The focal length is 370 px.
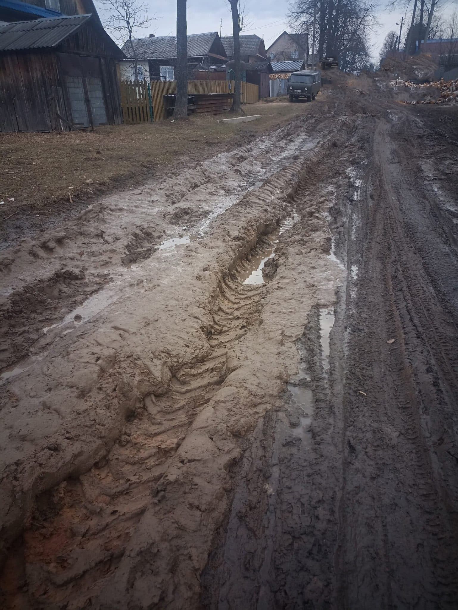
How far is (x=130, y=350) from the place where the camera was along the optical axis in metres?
3.71

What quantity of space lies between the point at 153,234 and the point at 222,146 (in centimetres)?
778

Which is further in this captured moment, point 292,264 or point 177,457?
point 292,264

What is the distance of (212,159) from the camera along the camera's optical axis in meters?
10.8

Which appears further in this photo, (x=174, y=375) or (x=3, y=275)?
(x=3, y=275)

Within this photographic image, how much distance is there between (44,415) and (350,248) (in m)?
5.07

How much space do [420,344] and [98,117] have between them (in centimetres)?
1769

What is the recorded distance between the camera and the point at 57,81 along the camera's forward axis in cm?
1438

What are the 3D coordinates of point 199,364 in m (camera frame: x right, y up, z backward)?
(-0.30, -0.61, -3.84)

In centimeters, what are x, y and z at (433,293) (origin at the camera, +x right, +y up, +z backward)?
(261, 15, -475)

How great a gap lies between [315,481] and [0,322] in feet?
12.1

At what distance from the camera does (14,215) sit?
6.39 meters

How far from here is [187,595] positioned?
2010 millimetres

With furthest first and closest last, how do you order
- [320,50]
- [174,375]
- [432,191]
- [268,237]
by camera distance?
1. [320,50]
2. [432,191]
3. [268,237]
4. [174,375]

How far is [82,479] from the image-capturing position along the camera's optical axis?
270cm

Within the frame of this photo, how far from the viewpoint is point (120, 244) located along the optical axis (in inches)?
234

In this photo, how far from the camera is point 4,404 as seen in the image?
313 centimetres

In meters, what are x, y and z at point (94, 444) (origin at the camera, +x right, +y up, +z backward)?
(-1.03, -1.06, -2.84)

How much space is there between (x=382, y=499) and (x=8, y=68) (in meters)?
18.3

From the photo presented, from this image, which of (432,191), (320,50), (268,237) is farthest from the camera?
(320,50)

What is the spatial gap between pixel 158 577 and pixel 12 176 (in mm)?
8879

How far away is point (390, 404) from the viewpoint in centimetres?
323
